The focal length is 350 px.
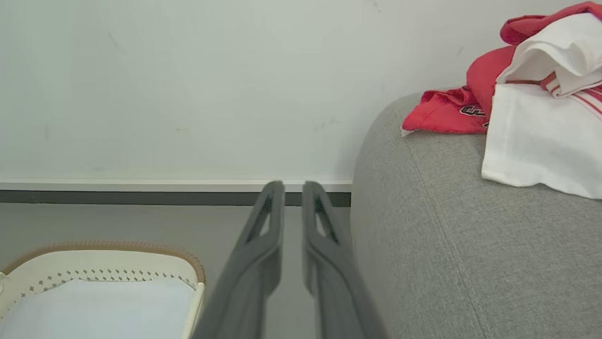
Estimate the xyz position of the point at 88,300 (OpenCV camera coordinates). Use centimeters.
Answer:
(-32.0, 19.6, 49.8)

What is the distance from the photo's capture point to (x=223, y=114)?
2.145 ft

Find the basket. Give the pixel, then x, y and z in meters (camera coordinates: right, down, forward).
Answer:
[60,262], at (-0.365, 0.140, 0.500)

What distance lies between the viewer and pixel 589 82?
28.8cm

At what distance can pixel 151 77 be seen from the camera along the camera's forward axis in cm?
61.3

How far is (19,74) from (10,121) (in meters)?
0.123

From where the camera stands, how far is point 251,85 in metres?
0.618

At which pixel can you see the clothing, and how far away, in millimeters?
[586,100], 288 millimeters

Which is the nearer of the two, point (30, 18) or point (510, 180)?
point (510, 180)

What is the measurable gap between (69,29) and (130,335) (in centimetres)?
50.8

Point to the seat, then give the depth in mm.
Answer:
(515,283), 220 mm

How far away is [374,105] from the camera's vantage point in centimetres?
63.5

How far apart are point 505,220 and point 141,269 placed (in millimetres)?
487

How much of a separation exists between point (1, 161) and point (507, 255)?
37.76 inches

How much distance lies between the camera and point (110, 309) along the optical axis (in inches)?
19.25

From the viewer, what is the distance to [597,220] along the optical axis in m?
0.236

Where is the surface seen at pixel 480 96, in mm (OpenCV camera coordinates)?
(183, -75, 347)

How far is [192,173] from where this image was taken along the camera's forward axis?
0.740 metres

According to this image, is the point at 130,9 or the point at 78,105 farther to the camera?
the point at 78,105

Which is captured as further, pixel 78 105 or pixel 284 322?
pixel 78 105
